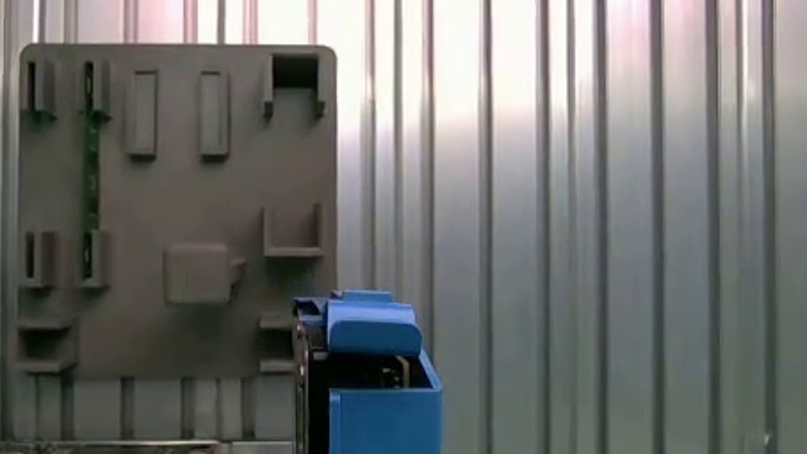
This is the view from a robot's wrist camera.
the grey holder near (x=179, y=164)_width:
20.3 centimetres
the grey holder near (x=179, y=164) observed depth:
45.7 centimetres
